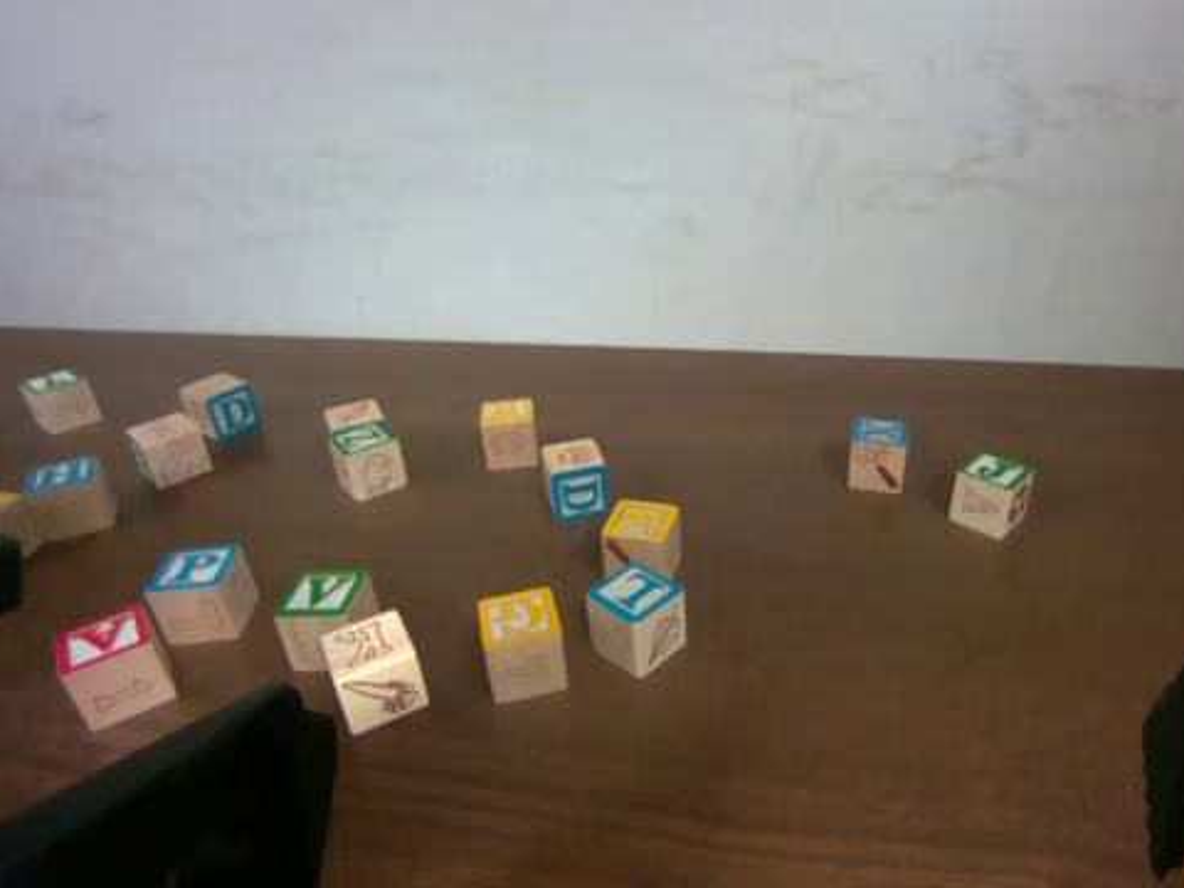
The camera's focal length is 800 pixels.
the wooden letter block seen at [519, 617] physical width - 1.2 in.
